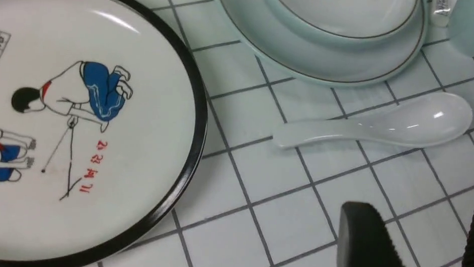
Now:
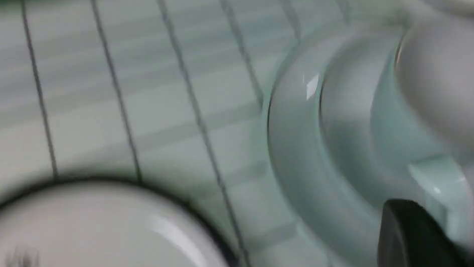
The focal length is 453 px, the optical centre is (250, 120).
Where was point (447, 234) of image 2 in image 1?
on the gripper
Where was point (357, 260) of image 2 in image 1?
[282, 61]
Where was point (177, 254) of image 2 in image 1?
[132, 42]
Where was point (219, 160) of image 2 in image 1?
out of view
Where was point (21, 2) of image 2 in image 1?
out of view
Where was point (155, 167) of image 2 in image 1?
out of view
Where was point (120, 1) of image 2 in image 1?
out of view
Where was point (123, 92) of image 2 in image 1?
out of view
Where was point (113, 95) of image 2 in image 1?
out of view
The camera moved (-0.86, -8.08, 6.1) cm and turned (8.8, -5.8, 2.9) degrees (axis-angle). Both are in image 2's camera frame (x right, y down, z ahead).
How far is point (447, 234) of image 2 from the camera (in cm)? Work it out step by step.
In image 1: it moves with the camera, so can't triangulate
Depth ≈ 9.3 cm
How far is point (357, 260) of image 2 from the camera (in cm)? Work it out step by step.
In image 1: (282, 61)
Lens distortion: small
Without the rotation = (282, 61) rotated by (-8.8, 5.8, -2.9) degrees = (327, 128)
Disparity in y = 128 - 260 = -132 px
Pixels from centre = 128 - 120 = 8 px
Depth = (focal length * move down - pixels from centre * move ahead) / disparity = (453 * (-8.08) - 8 * 6.1) / (-132) = (-3660.24 - 48.8) / (-132) = -3709.04 / (-132) = 28.1 cm
